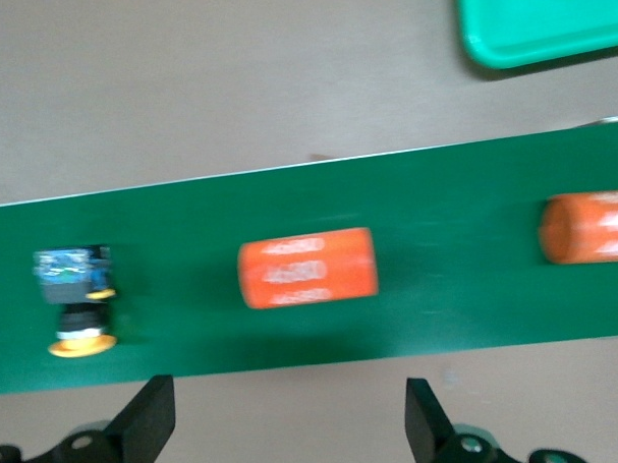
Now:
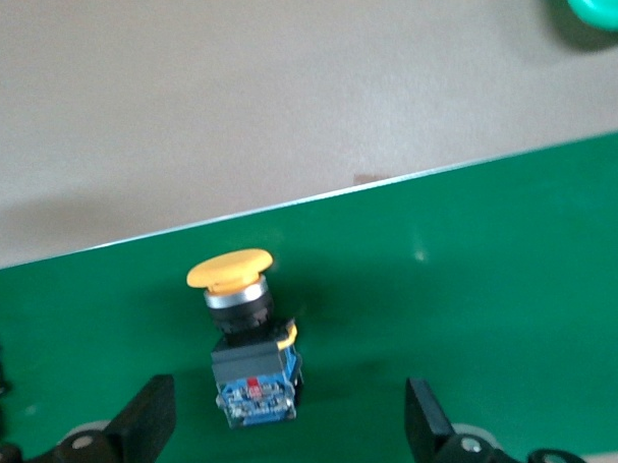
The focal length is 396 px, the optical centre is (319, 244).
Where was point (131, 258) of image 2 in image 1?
[141, 200]
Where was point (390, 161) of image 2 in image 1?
[337, 146]
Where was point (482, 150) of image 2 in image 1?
[404, 144]
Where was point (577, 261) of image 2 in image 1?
[443, 225]
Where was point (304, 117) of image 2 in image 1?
[275, 106]
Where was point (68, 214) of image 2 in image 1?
[84, 164]
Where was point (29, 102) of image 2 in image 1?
[56, 71]
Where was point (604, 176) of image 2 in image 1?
[464, 171]
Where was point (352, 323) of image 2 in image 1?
hidden
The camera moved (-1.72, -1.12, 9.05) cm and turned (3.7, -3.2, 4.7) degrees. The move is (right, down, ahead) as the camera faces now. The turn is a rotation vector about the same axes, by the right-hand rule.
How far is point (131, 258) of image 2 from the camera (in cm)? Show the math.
In image 1: (141, 200)
Lens distortion: small
With the camera's turn undone = (141, 200) rotated by (-3.7, 3.2, -4.7) degrees = (166, 240)
Parallax in x = 166 - 131 = 35 px
Pixels from centre = 166 - 319 = -153 px
Depth = (focal length * move right - pixels from centre * move ahead) / parallax = (396 * (-1.72) - (-153) * 9.05) / 35 = (-681.12 - (-1384.65)) / 35 = 703.53 / 35 = 20.1 cm
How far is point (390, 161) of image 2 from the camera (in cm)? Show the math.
In image 1: (337, 146)
Lens distortion: small
With the camera's turn undone = (337, 146) rotated by (-3.7, 3.2, -4.7) degrees = (352, 170)
Parallax in x = 352 - 390 = -38 px
Pixels from centre = 352 - 319 = 33 px
Depth = (focal length * move right - pixels from centre * move ahead) / parallax = (396 * (-1.72) - 33 * 9.05) / (-38) = (-681.12 - 298.65) / (-38) = -979.77 / (-38) = 25.8 cm
